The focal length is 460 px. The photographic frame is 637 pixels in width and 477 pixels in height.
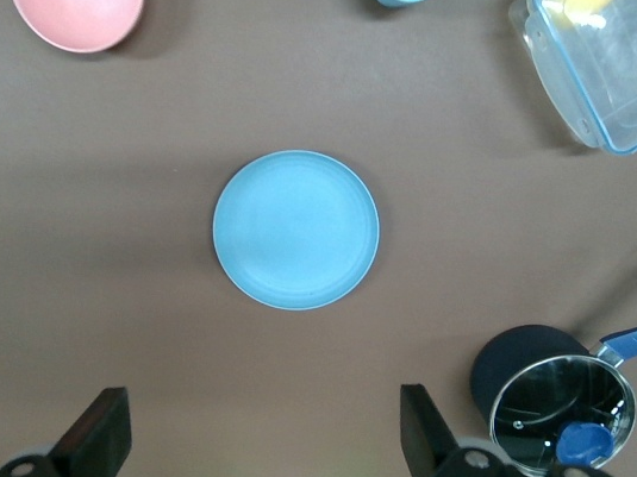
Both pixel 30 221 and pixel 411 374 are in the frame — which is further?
pixel 411 374

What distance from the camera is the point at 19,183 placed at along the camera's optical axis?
0.549m

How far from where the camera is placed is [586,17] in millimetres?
460

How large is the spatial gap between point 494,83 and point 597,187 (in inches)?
7.21

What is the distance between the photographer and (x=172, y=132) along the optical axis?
0.539 meters

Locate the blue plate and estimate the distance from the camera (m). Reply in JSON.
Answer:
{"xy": [295, 231], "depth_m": 0.574}

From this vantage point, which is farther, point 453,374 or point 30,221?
point 453,374

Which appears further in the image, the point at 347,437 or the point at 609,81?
the point at 347,437

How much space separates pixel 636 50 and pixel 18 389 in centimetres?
85.9

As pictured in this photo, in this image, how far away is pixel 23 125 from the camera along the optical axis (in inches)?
20.86

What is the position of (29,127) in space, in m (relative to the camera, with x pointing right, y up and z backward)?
(-0.348, 0.133, -0.531)

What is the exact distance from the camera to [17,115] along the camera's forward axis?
0.526 meters

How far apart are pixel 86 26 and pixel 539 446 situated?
742mm

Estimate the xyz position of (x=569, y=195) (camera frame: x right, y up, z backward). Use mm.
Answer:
(308, 53, -576)

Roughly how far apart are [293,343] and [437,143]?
1.036 feet

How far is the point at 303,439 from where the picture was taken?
0.662 meters

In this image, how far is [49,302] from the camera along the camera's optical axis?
0.593m

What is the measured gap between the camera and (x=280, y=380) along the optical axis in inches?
24.96
